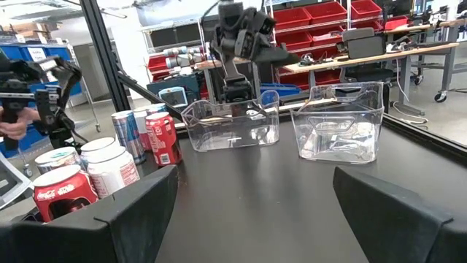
### Work out how far left or right the red can at pixel [66, 193] is from the claw. Use metres. Use a full sentence.
The sideways correction needed to align the end effector with the red can at pixel [66, 193] is 0.224 m to the left.

### Quick check: fingertips to the red can at pixel [66, 193], along the approach axis, how far in metres? Use a full sentence.
Depth-wise, along the approach, the red can at pixel [66, 193] lies in front of the fingers by 0.155 m.

### Up or down from the gripper's aim in the wrist cam: how far to the red can at pixel [66, 193] in metres? Use a full sentence.
Relative to where the jaws point in the wrist view, the red can at pixel [66, 193] is 0.119 m down.

